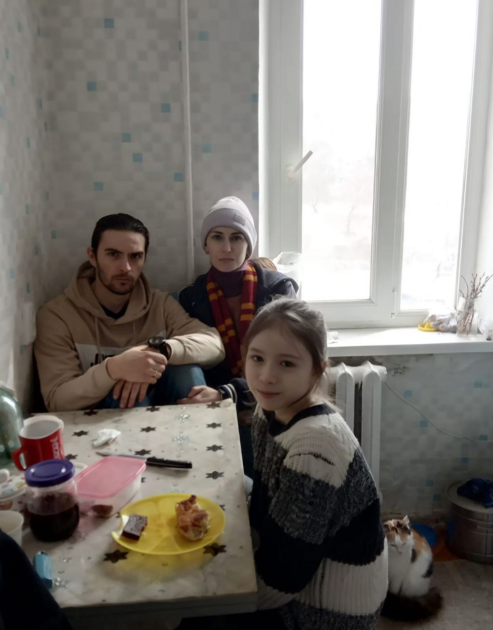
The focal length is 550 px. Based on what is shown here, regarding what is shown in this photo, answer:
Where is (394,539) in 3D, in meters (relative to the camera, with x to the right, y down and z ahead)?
(0.48, 0.73, 1.80)

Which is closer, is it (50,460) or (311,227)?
(50,460)

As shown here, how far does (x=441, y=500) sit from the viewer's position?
2326mm

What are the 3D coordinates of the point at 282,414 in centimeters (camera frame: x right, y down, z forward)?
(7, 20, 111)

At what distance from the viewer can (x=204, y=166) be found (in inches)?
76.9

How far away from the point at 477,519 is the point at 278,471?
4.38 ft

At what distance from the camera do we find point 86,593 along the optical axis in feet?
2.60

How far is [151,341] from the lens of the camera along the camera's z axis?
62.9 inches

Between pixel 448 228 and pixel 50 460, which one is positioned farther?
pixel 448 228

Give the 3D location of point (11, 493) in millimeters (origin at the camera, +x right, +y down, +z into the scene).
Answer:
(-427, 324, 1002)

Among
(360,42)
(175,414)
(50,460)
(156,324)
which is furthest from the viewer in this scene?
(360,42)

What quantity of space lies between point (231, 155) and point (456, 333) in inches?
45.7

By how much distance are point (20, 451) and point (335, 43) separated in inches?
74.2

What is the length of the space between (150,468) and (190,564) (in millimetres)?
317

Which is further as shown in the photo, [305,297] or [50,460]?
[305,297]

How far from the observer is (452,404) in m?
2.25

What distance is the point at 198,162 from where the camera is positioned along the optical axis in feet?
6.39

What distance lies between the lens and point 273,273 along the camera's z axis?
6.40ft

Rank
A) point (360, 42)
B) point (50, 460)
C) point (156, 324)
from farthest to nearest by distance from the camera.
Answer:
point (360, 42), point (156, 324), point (50, 460)

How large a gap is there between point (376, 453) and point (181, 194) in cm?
121

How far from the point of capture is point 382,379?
6.77 ft

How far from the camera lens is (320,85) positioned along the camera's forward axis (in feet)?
7.17

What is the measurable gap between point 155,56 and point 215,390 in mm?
1137
